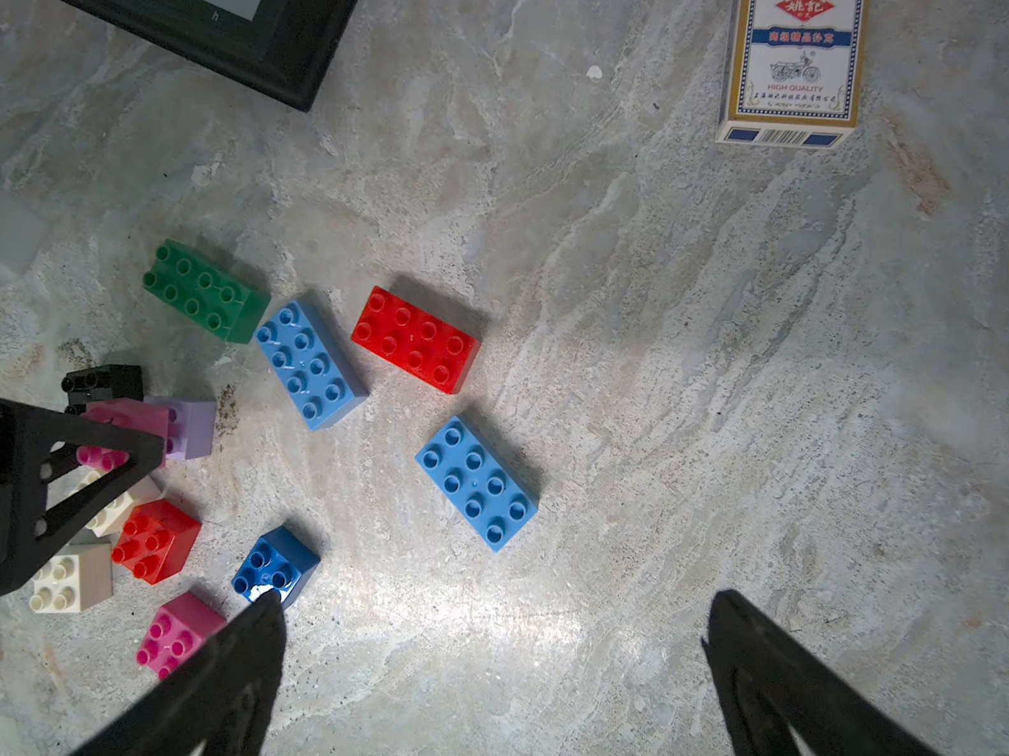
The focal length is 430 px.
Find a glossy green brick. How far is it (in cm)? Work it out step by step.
Position in the image: (184, 281)
Endpoints: (189, 318), (218, 268)
Size in the image = sqrt((218 - 189)^2 + (318 - 268)^2) = 58 px
Actual size: about 3.2 cm
Distance from the camera = focal length * actual size / size in the image = 430 * 3.2 / 58 = 23.7 cm
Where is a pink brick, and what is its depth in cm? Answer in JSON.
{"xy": [188, 622], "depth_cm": 24.0}
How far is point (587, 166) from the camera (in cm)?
23.9
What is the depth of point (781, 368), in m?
0.220
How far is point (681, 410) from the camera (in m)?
0.226
